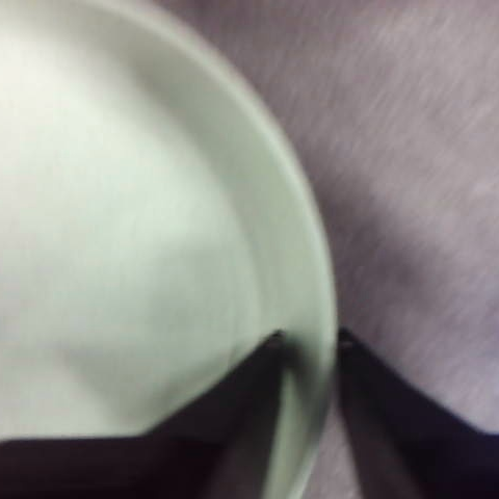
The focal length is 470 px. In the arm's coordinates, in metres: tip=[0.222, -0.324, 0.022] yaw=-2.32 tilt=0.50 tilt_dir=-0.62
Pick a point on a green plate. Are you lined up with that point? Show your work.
Green plate: at (149, 239)
Spot straight below the gripper: (310, 345)
Offset right in the picture ≈ -0.052 m
Offset up in the picture ≈ 0.032 m
Picture right, in the arm's axes = (cos(yaw), sin(yaw)) = (cos(-2.32), sin(-2.32)) = (-0.681, -0.732)
Picture up, in the arm's axes = (-sin(yaw), cos(yaw)) = (0.732, -0.681)
Move = offset right * picture right + offset up * picture up = -0.052 * (-0.681, -0.732) + 0.032 * (0.732, -0.681) = (0.059, 0.016) m
Target = tip + move = (0.222, -0.324) + (0.059, 0.016) = (0.281, -0.308) m
Distance to move = sqrt(0.059^2 + 0.016^2) = 0.061 m
Lined up (within 0.02 m)? 0.061 >= 0.02, so no
